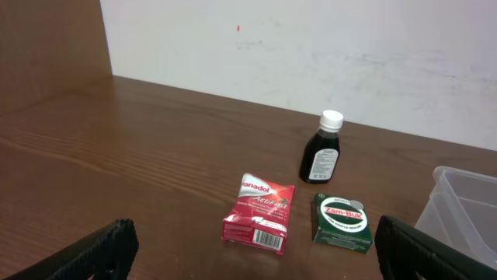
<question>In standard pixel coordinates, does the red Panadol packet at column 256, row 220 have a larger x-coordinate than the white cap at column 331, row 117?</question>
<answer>no</answer>
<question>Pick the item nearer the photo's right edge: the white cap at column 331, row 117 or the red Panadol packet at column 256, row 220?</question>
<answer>the white cap</answer>
